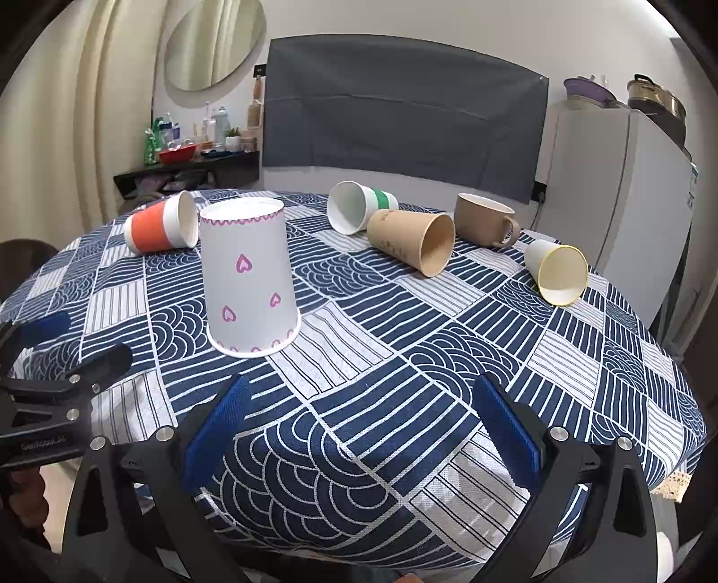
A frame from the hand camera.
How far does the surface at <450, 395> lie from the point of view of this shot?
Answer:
6.3 inches.
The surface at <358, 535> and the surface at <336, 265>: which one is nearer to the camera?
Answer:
The surface at <358, 535>.
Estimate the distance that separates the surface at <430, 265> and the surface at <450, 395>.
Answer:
7.1 inches.
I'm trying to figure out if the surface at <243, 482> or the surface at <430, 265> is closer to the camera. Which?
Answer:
The surface at <243, 482>.
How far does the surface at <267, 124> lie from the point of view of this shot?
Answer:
37.4 inches.
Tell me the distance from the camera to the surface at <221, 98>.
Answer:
34.5 inches.
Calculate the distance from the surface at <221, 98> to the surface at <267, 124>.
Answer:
11.4 inches.
